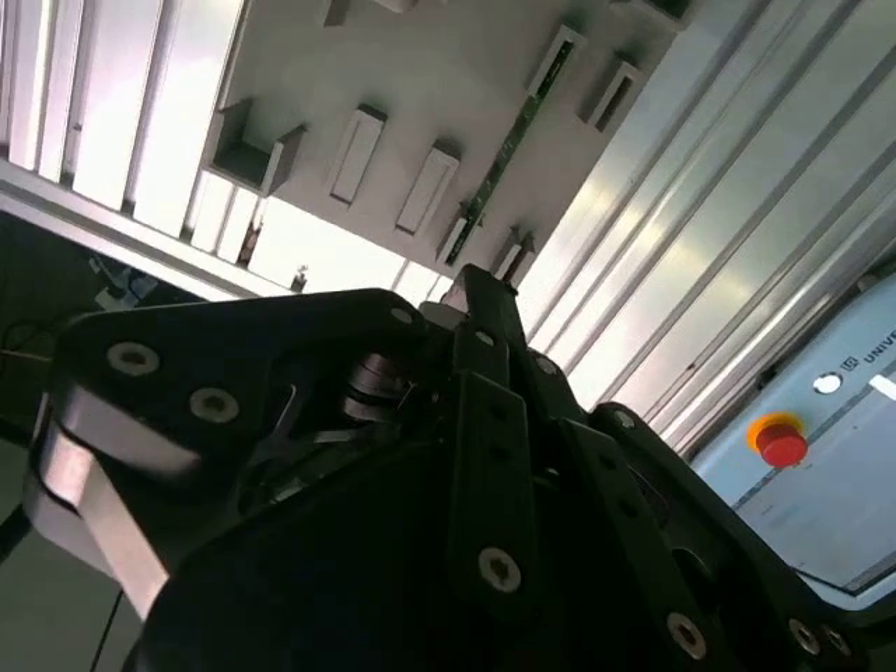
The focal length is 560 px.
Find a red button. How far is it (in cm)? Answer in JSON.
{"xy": [781, 447], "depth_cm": 36.5}
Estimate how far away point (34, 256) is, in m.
1.294
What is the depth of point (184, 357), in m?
0.080
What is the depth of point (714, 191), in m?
0.334
